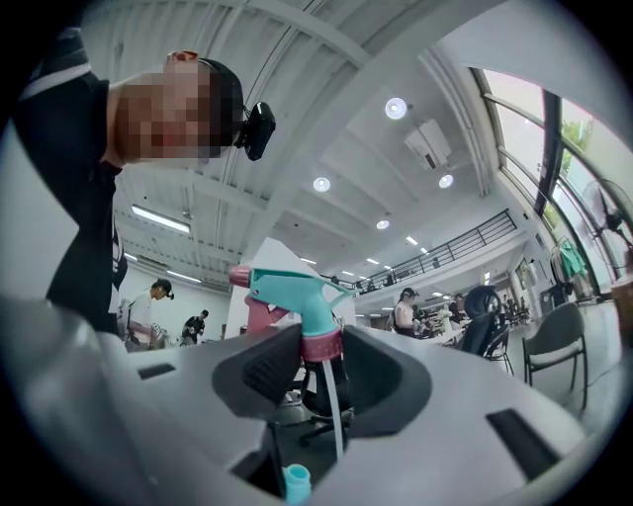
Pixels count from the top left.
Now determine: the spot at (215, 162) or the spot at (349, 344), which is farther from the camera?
The spot at (215, 162) is deeper.
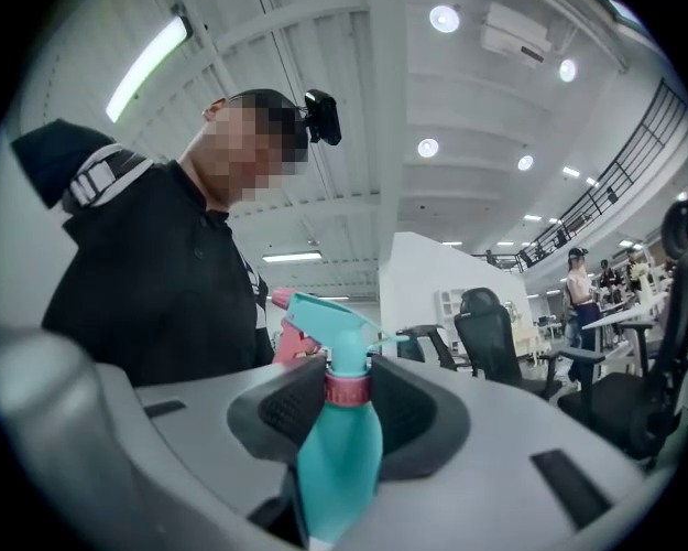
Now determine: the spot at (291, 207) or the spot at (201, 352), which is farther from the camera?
The spot at (291, 207) is deeper.
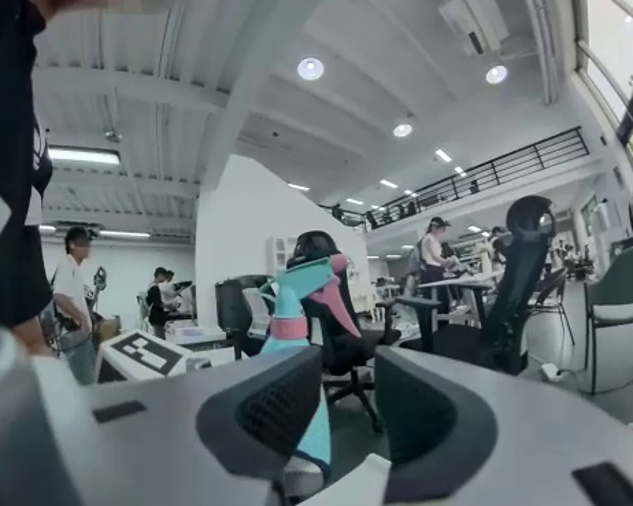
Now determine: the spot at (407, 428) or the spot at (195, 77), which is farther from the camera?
The spot at (195, 77) is deeper.
